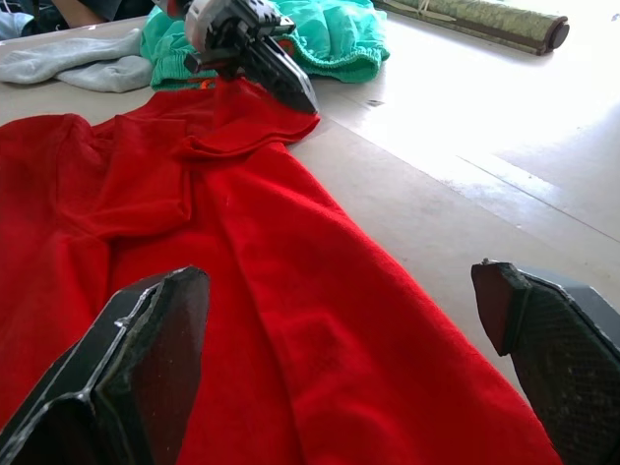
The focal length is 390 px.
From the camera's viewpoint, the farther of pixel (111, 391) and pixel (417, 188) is pixel (417, 188).
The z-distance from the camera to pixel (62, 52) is forty-two centimetres.
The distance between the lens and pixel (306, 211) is twenty-two centimetres.
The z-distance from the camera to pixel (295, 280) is nineteen centimetres.
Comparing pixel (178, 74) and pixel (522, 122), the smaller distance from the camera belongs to pixel (522, 122).
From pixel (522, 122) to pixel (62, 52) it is forty-seven centimetres.
